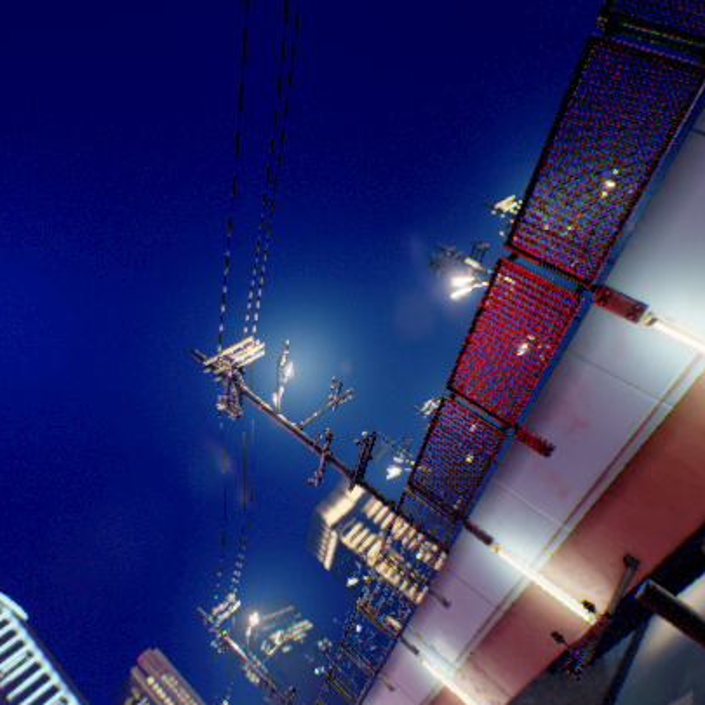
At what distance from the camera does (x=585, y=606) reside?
698 centimetres

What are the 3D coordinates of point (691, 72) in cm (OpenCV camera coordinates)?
(311, -255, 558)

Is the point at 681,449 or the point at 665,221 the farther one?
the point at 681,449

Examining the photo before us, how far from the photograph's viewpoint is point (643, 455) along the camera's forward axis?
7.53 metres

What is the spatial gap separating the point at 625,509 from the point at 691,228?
3977mm

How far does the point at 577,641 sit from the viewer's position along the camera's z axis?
24.1 ft

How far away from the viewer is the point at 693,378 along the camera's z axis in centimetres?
676

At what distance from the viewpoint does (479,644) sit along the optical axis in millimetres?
11428

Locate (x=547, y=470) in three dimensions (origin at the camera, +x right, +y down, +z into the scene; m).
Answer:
(2.92, 1.84, 8.53)

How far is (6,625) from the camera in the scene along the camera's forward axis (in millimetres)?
67344

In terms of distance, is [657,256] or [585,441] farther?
[585,441]

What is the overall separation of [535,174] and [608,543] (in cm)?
547

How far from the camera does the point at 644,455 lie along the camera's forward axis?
24.7 feet

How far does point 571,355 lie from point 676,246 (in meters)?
1.81

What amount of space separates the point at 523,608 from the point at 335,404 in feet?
22.5

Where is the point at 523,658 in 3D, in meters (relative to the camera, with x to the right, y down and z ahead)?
(3.31, 6.04, 10.74)

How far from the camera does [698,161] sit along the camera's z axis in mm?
5906

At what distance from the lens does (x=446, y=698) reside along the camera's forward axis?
1314cm

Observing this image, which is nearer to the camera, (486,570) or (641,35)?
(641,35)

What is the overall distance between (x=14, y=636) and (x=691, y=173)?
3380 inches

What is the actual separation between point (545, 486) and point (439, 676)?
6.86 meters

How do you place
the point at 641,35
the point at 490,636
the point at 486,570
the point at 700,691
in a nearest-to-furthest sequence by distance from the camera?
the point at 641,35
the point at 486,570
the point at 490,636
the point at 700,691

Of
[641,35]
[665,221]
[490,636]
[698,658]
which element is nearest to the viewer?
[641,35]
